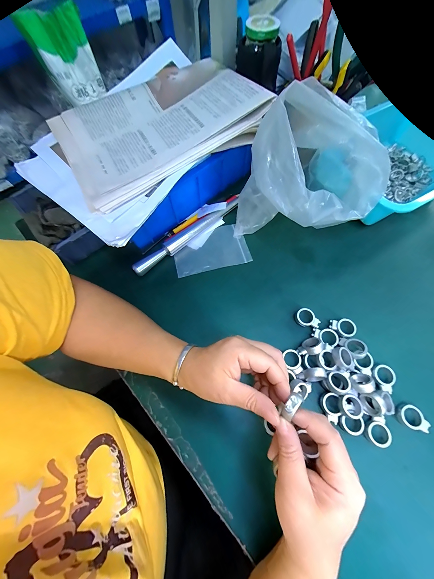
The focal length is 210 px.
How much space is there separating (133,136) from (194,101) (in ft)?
0.341

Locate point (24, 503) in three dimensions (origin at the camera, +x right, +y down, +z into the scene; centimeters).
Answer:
(-12.3, 13.7, 13.3)

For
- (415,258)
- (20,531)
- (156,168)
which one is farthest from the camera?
(415,258)

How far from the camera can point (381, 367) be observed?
0.272m

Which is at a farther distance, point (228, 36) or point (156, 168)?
point (228, 36)

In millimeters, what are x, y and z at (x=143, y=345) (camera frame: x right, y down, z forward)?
(-84, 64, 237)

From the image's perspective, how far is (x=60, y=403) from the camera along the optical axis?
182mm

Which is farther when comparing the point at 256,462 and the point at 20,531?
the point at 256,462

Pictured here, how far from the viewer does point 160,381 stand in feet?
0.915

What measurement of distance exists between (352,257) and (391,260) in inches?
2.49

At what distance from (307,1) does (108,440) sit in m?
0.689

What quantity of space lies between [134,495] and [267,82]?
21.45 inches

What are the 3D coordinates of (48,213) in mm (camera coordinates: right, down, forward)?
(-251, -113, 310)

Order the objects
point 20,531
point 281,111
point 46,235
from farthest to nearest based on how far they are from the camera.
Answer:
1. point 46,235
2. point 281,111
3. point 20,531

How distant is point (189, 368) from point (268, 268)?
0.203 metres

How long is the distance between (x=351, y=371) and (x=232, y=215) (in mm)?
300

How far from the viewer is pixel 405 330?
12.05 inches

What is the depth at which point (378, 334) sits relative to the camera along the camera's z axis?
30.0 centimetres

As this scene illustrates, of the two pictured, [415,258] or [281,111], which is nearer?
[281,111]

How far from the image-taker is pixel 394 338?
30.1cm

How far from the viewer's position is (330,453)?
16.8 cm

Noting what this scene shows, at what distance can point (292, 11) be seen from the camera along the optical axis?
354mm

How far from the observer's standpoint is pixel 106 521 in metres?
0.181
